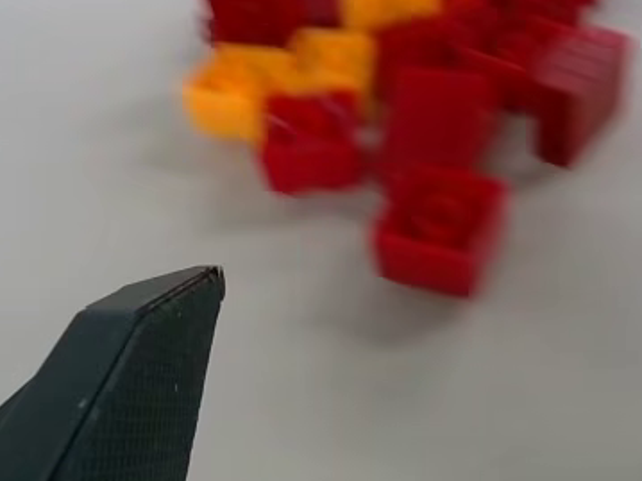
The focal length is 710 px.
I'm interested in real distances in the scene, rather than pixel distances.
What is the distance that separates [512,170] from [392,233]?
0.064m

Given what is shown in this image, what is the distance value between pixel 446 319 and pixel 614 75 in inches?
3.85

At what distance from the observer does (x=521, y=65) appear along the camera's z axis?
0.221m

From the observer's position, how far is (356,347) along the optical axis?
18.8 cm

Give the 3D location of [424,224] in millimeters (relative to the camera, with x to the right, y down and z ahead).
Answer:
(28, -4, 191)

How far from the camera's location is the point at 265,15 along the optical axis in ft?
0.865

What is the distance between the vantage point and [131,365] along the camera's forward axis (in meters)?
0.072

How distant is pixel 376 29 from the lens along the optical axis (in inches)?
9.84

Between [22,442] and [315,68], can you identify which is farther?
[315,68]

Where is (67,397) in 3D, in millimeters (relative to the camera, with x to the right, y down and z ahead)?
(-23, 14, 67)

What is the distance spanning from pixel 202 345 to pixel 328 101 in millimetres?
145

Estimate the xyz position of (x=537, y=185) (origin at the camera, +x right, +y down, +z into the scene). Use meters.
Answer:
(0.070, -0.018, 0.223)

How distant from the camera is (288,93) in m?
0.240

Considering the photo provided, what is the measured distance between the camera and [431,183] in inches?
7.63

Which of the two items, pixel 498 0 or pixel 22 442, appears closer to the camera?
pixel 22 442

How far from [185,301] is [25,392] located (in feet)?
0.082

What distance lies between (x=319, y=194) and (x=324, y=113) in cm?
3.0

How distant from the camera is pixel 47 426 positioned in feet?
0.210

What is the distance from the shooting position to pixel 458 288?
18.5 cm

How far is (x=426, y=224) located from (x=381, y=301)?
0.026m
